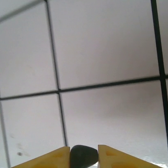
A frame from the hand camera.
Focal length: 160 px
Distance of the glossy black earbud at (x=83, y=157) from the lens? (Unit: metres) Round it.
0.09 metres.
